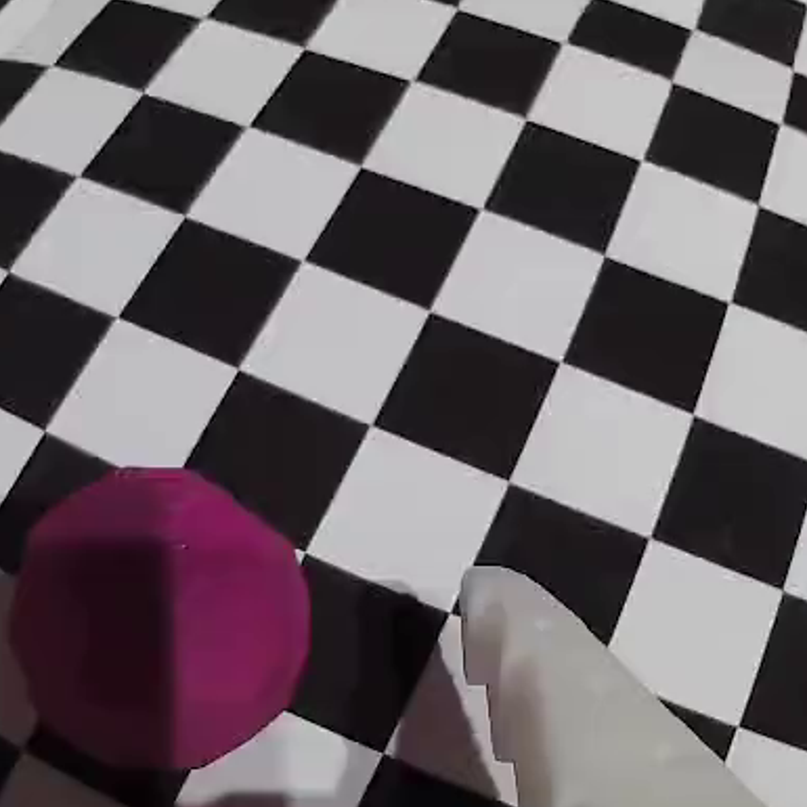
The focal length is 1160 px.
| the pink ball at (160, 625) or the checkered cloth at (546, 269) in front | the pink ball |
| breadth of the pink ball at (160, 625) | 3.2 cm |
